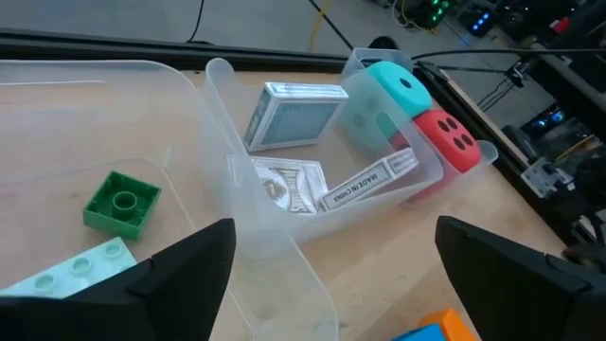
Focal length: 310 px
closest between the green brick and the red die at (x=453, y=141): green brick
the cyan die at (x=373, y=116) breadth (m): 0.109
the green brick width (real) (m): 0.034
